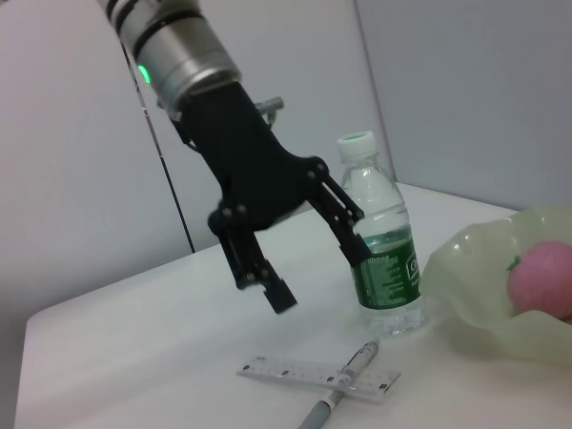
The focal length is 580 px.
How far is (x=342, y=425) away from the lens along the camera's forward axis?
415 mm

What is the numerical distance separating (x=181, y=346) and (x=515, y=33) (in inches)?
19.00

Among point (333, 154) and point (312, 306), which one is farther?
point (333, 154)

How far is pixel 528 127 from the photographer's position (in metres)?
0.649

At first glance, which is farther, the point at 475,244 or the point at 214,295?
the point at 214,295

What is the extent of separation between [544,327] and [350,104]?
60.1 cm

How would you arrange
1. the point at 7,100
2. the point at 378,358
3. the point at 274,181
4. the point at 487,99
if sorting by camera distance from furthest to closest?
the point at 7,100
the point at 487,99
the point at 378,358
the point at 274,181

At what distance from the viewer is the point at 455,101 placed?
0.750 m

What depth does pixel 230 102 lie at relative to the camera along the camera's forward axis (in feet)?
1.186

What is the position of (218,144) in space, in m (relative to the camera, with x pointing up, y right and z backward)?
(0.043, -0.042, -0.358)

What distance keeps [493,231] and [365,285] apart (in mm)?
140

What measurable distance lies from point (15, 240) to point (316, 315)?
0.469 m

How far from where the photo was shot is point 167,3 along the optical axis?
360 millimetres

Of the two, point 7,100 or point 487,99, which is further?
point 7,100

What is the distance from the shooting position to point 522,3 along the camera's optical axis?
599mm

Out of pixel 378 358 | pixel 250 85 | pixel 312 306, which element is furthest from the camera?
pixel 250 85

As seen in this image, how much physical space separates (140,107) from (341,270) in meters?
0.397

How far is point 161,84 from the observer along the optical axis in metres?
0.363

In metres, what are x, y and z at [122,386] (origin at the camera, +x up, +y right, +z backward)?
(-0.163, -0.154, -0.548)

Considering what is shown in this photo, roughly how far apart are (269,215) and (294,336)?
0.753 ft

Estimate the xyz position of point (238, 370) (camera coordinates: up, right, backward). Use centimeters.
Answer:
(-14.0, -4.2, -51.9)

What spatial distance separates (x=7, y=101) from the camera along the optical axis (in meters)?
0.781

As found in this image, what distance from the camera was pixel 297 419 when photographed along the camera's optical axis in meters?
0.433
